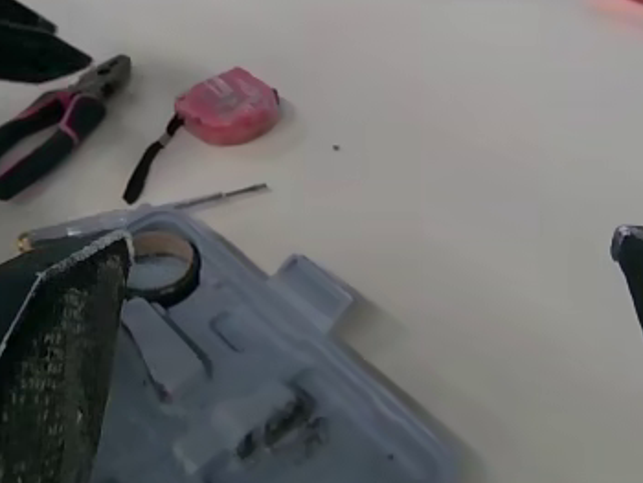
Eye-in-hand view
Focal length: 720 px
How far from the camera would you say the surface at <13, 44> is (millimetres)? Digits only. 385
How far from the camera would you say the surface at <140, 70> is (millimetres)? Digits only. 496
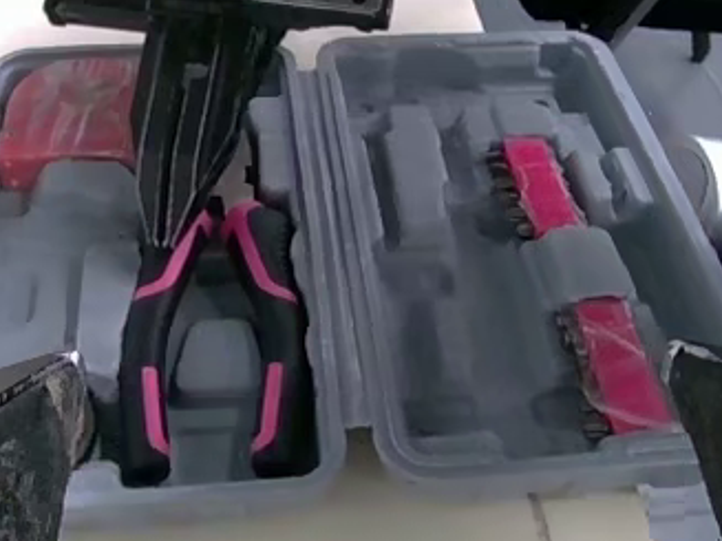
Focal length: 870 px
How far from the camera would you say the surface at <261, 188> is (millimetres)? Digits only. 291
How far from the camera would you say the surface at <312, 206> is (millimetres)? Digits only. 281
